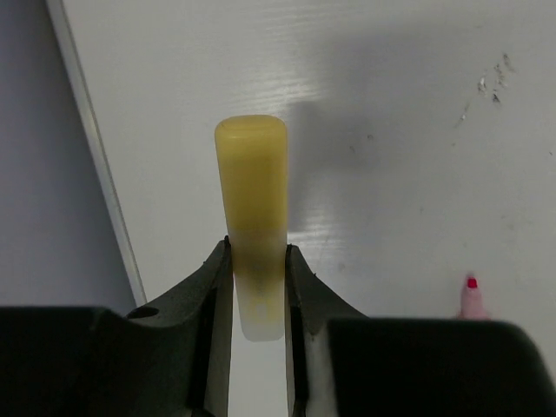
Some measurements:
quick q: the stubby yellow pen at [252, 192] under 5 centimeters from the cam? nope
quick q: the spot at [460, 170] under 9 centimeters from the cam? nope
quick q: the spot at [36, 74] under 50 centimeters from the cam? yep
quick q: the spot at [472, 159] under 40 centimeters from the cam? yep
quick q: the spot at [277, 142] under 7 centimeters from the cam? nope
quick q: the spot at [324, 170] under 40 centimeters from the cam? yep
